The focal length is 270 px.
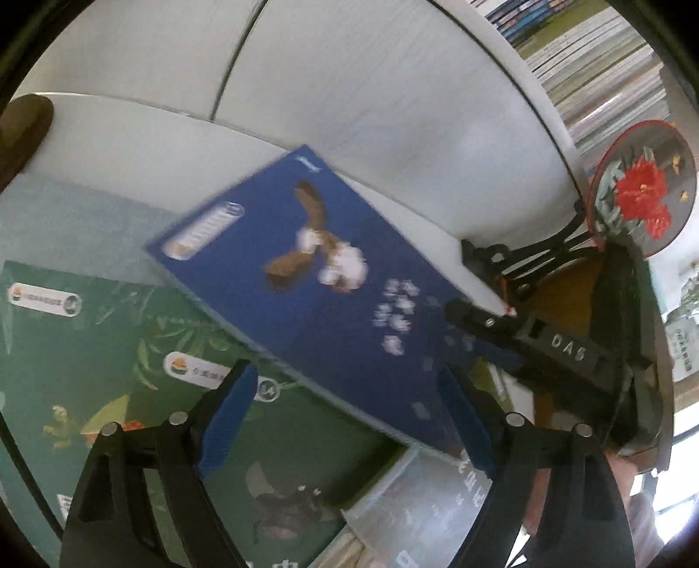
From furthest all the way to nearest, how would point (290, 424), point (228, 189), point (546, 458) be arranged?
point (228, 189) → point (290, 424) → point (546, 458)

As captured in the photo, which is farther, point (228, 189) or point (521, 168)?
point (521, 168)

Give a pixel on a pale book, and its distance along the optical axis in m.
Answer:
(415, 494), 0.139 m

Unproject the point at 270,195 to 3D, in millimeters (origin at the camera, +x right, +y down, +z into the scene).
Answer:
(-54, -67, 176)

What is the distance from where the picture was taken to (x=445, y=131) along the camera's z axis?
0.665 feet

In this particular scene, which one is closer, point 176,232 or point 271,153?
point 176,232

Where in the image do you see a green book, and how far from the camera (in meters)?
[131,372], 0.091 meters

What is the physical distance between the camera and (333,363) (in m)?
0.144

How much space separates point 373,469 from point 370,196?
0.759ft

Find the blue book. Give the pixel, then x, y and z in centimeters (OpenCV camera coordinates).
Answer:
[306,280], at (-2.5, -0.6, 16.1)

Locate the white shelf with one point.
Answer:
(109,143)

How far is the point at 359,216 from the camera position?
0.716 feet

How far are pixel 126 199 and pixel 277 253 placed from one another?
4.29 inches

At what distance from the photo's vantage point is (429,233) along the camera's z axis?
0.945ft

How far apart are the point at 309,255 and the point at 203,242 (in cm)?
6.8

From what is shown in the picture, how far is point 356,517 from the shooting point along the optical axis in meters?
0.112

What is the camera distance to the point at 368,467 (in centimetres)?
13.6

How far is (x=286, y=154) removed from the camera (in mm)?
210

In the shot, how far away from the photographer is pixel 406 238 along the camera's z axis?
258mm

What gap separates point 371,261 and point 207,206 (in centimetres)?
12.3

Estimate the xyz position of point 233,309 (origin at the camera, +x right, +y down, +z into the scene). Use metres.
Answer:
(-0.058, 0.009, 0.128)
